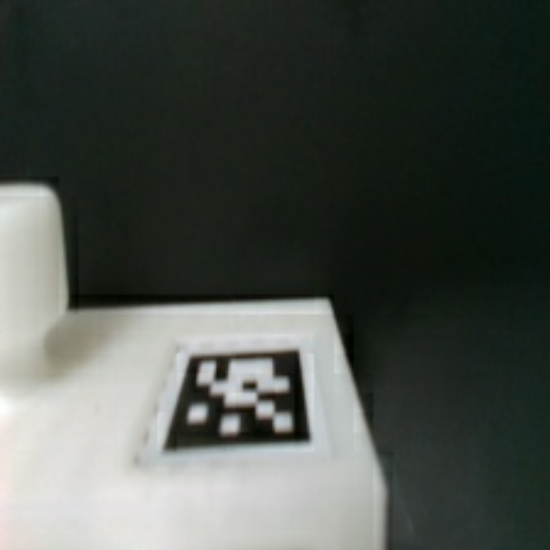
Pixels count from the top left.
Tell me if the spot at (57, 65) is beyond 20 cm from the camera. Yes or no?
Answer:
No
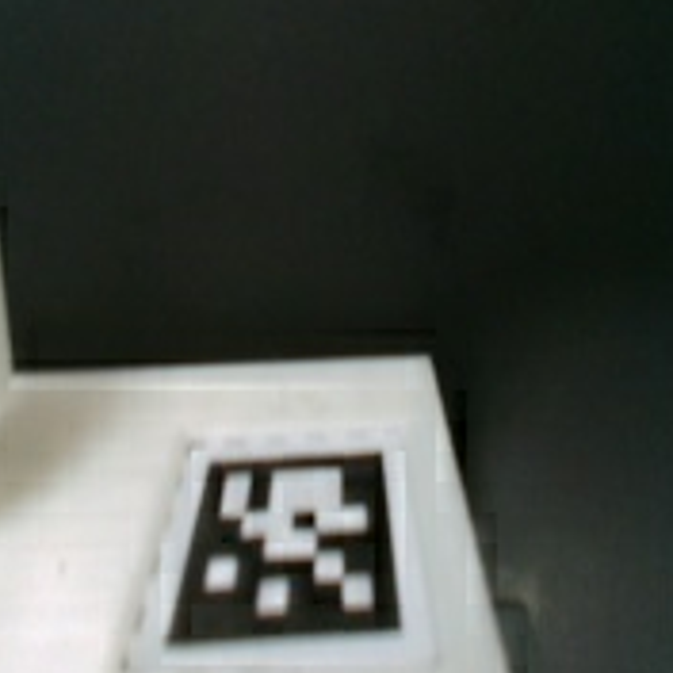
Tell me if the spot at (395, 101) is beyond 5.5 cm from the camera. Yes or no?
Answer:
Yes
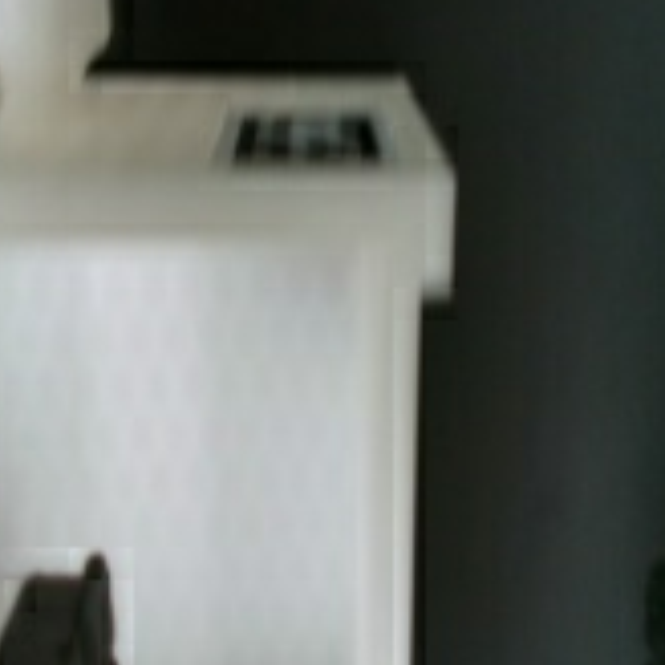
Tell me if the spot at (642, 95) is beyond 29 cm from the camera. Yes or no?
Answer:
No
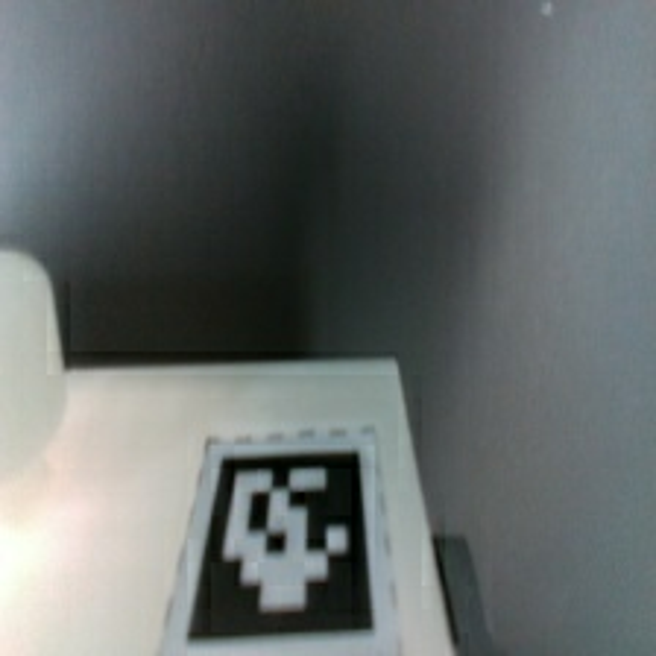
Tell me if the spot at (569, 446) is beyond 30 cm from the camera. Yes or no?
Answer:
No
